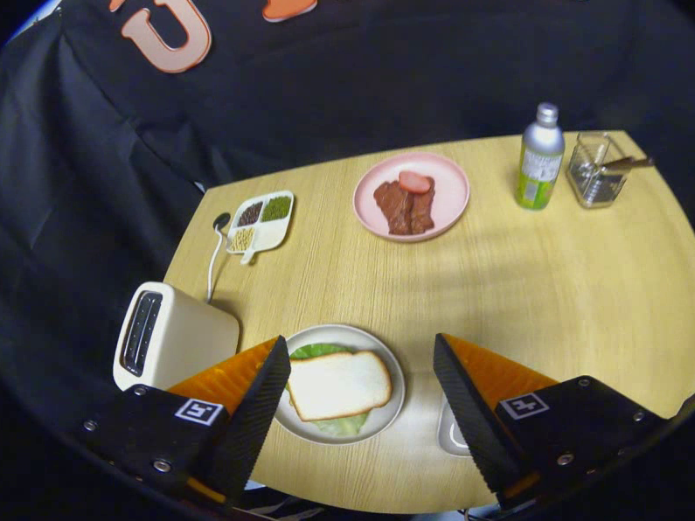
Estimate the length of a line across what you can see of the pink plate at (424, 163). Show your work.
True span ≈ 21.5 cm
Opposite edges: (353, 197), (469, 197)
Span in the image = 469 - 353 = 116 px
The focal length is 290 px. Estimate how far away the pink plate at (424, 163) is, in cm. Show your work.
Distance from the camera = focal length * true span / span in the image = 290 * 21.5 / 116 = 53.8 cm
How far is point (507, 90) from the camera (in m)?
0.500
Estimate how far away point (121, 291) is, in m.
0.757
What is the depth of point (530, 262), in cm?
36.9
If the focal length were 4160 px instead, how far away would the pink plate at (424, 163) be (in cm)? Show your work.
Distance from the camera = focal length * true span / span in the image = 4160 * 21.5 / 116 = 771.0 cm
